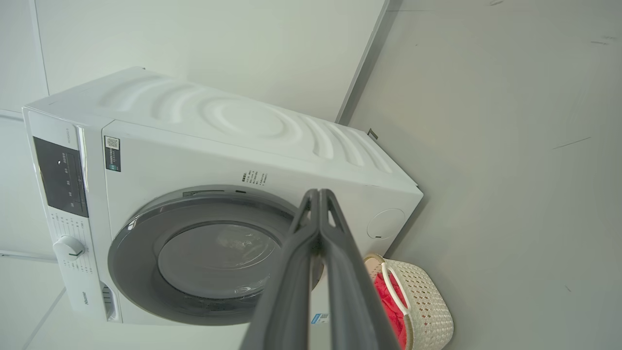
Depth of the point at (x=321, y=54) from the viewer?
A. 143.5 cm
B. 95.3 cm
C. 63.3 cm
B. 95.3 cm
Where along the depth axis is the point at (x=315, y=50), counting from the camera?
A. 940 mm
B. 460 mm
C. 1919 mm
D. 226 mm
A. 940 mm
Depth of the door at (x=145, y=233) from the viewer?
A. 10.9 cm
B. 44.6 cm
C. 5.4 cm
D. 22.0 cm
B. 44.6 cm
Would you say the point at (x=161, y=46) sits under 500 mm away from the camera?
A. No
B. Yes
A. No
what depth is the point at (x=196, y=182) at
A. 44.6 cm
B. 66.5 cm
A. 44.6 cm
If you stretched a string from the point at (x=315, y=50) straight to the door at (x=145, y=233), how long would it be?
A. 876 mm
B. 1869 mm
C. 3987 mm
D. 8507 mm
A. 876 mm
